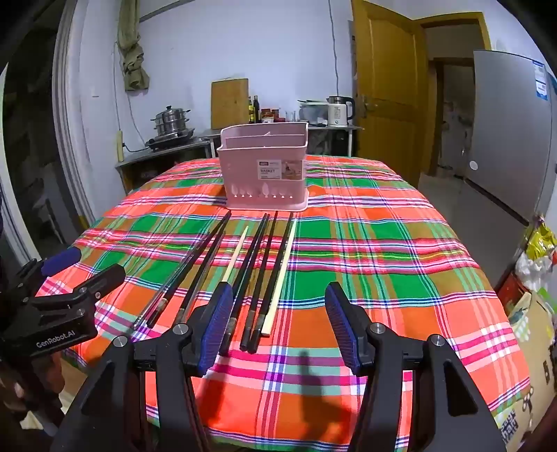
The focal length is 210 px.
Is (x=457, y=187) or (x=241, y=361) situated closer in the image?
(x=241, y=361)

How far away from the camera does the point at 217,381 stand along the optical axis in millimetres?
135

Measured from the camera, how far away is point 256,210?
1.199ft

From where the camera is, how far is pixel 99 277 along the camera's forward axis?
0.386ft

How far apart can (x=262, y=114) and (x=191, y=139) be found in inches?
25.16

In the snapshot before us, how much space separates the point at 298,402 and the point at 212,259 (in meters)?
0.20

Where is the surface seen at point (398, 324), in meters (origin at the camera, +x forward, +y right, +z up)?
(0.162, 0.113, -0.085)

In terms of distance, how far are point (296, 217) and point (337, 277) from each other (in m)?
0.14

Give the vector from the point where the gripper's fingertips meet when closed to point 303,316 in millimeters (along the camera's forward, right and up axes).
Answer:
(58, 23, -41)

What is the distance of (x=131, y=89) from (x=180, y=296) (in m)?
1.97

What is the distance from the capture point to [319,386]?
12.9 cm

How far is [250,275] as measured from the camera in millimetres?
236

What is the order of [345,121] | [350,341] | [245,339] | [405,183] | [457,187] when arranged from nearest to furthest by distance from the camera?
[350,341] < [245,339] < [405,183] < [345,121] < [457,187]

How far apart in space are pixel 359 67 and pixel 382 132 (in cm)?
59.2

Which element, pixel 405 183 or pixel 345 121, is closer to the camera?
pixel 405 183

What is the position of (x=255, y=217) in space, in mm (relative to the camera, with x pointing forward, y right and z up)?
(347, -35, 26)

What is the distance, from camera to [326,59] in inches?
55.27

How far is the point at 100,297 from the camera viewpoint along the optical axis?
0.11 m

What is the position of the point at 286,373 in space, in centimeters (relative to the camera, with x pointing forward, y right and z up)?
(14.0, 0.8, -10.9)

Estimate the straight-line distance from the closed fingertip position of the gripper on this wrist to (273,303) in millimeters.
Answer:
78

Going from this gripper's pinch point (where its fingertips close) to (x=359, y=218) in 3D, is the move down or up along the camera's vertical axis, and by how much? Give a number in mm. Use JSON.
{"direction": "up", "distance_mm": 61}

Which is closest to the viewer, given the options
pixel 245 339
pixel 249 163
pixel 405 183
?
pixel 245 339

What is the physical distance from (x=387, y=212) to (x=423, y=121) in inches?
77.24

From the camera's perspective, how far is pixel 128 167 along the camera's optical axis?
1.28m

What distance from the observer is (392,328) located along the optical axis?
161mm

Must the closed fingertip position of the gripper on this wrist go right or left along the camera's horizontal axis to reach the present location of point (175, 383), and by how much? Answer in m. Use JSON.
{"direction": "left", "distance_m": 0.031}

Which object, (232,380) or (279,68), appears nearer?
(232,380)
